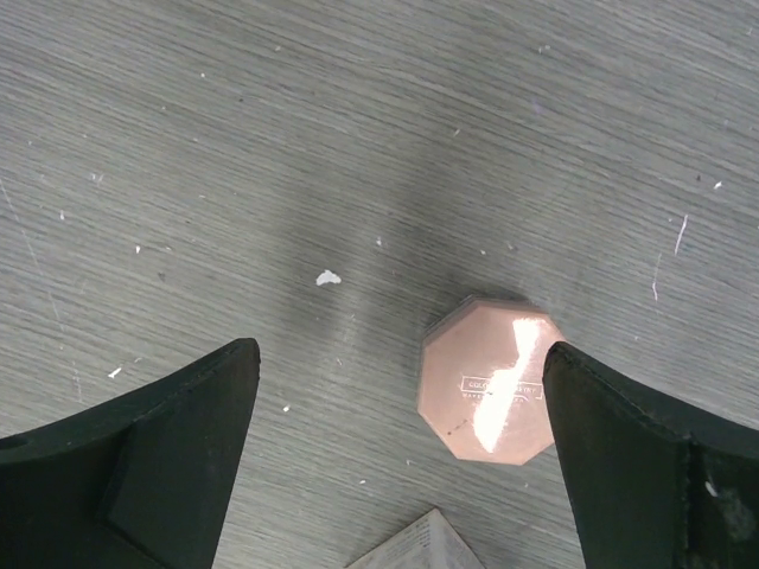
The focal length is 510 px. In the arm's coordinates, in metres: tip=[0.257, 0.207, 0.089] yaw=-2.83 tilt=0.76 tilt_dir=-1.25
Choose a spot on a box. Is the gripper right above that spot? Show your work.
Box: pixel (426, 545)
Spot straight below the gripper: (402, 312)
Offset right in the picture ≈ 0.010 m
Offset up in the picture ≈ -0.098 m
Picture right, in the arm's axes = (cos(yaw), sin(yaw)) = (cos(-2.83), sin(-2.83)) = (-0.952, -0.307)
Picture up, in the arm's axes = (-sin(yaw), cos(yaw)) = (0.307, -0.952)
Move = offset right × picture right + offset up × picture up = 0.010 × (-0.952, -0.307) + (-0.098) × (0.307, -0.952) = (-0.040, 0.090) m
Target = tip + move = (0.257, 0.207) + (-0.040, 0.090) = (0.217, 0.297) m
Length of the move = √((-0.040)² + 0.090²) = 0.098 m
Lined up (within 0.02 m)? 0.098 ≥ 0.02, so no
